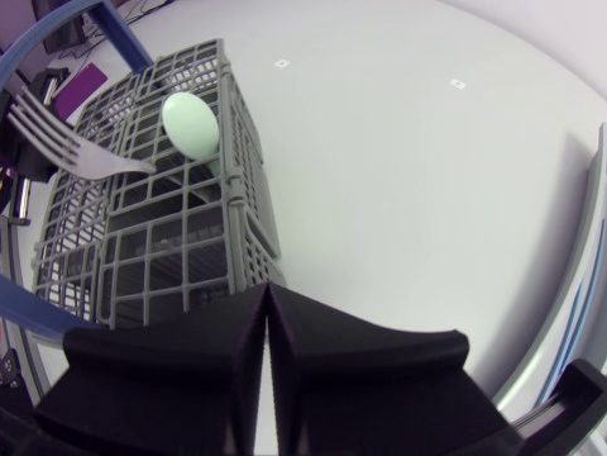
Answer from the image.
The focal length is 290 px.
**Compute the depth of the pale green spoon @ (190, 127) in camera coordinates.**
136 millimeters

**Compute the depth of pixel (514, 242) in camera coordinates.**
205 millimeters

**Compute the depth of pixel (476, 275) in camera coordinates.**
202 millimeters

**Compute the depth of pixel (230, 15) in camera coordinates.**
462 millimeters

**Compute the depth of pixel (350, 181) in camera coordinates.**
254 millimeters

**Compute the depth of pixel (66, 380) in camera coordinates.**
32 millimeters

